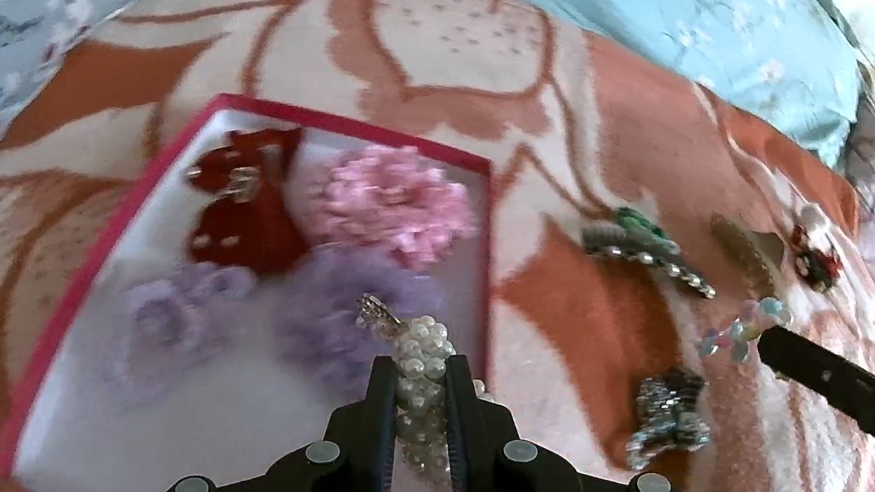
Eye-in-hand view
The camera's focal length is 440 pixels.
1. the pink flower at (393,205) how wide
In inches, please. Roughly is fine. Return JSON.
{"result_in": 4}
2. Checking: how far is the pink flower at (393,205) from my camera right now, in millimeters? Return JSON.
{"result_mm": 248}
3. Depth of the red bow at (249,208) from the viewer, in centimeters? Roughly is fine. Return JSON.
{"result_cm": 24}
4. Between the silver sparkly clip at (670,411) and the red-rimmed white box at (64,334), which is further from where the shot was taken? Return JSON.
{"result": "silver sparkly clip"}
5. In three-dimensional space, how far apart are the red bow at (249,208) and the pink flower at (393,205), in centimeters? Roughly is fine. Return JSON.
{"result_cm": 8}
